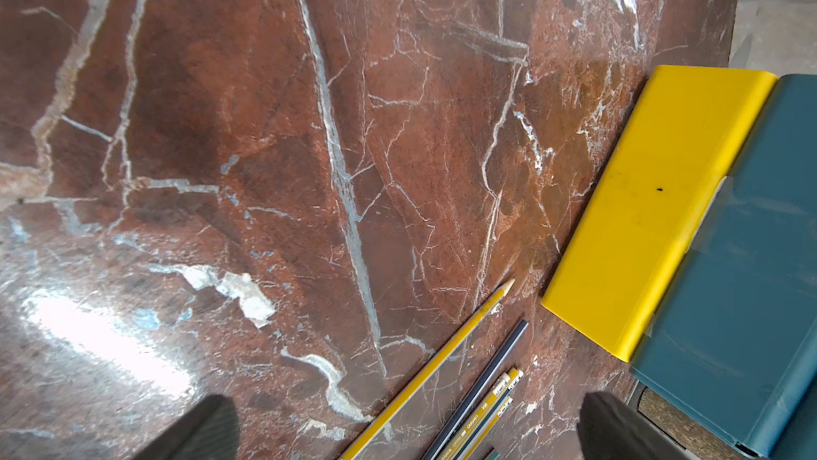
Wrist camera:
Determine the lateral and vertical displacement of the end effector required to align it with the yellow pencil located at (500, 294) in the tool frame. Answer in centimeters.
6.8 right, 8.3 down
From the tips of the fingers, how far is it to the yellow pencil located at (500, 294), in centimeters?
18.2
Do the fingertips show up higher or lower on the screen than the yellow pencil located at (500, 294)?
lower
